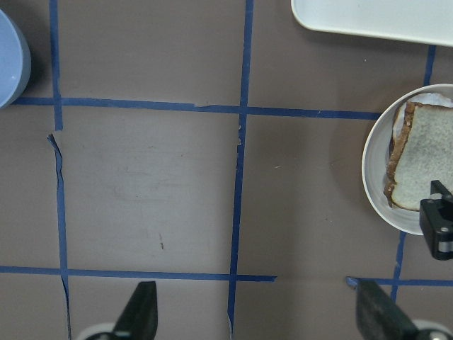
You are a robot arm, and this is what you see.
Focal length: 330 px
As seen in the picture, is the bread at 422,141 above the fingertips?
yes
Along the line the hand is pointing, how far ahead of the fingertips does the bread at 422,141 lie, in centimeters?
25.8 cm
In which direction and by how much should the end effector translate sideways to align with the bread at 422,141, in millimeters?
226 mm to the right
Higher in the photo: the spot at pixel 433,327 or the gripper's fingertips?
the gripper's fingertips
